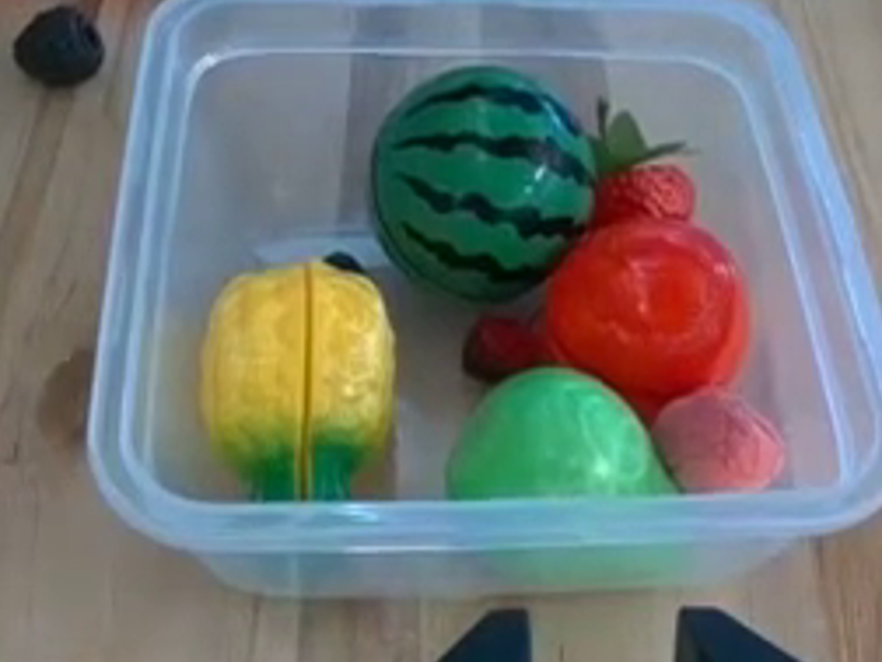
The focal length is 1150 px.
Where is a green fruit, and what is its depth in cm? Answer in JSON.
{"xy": [554, 443], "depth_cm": 25.4}
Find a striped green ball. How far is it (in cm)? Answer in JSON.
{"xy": [477, 145], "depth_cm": 29.7}
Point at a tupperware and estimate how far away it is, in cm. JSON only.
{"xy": [285, 57], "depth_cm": 31.5}
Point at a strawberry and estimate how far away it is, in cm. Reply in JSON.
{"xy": [642, 183], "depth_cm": 32.3}
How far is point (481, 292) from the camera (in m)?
0.318
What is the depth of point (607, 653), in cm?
28.6
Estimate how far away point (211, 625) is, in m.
0.279
